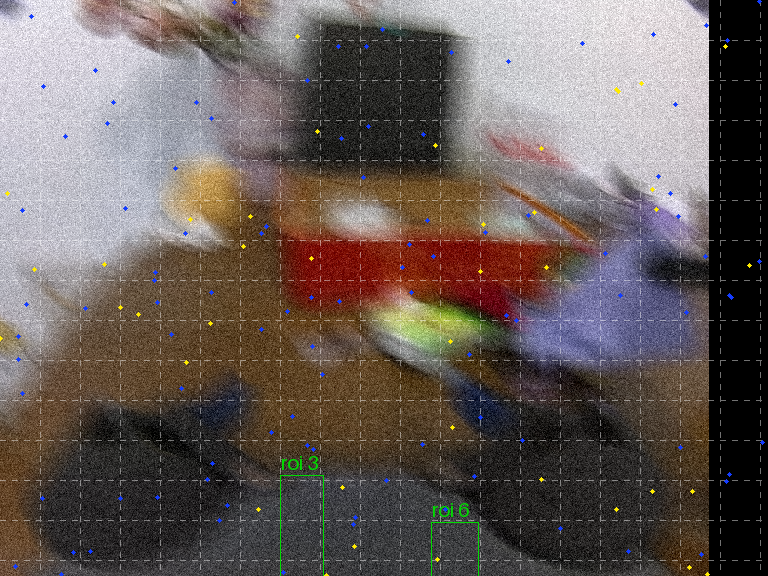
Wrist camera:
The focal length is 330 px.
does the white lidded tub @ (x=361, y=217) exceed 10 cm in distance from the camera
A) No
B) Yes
B) Yes

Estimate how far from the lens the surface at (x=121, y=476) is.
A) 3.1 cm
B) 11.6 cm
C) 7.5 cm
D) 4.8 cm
D) 4.8 cm

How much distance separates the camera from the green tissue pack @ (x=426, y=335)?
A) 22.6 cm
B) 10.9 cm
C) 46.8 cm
A) 22.6 cm

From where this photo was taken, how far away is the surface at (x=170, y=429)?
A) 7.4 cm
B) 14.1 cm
A) 7.4 cm

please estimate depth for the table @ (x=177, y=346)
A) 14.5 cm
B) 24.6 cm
B) 24.6 cm

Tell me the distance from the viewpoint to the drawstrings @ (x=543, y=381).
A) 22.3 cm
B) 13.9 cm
A) 22.3 cm

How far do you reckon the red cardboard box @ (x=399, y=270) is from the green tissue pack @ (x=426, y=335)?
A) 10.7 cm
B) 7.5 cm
B) 7.5 cm

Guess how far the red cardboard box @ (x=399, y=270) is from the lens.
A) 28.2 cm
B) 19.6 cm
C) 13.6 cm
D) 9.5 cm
A) 28.2 cm

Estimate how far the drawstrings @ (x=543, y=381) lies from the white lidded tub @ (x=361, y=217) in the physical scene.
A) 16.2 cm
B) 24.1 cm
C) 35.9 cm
B) 24.1 cm

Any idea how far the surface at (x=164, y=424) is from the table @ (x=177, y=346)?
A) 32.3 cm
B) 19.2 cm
B) 19.2 cm

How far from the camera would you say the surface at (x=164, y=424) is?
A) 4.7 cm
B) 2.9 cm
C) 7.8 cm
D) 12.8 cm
C) 7.8 cm

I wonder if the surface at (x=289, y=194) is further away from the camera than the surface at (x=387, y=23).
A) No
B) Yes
A) No

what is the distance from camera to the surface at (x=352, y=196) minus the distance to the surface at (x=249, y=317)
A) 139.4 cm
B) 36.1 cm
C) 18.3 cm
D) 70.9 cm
C) 18.3 cm

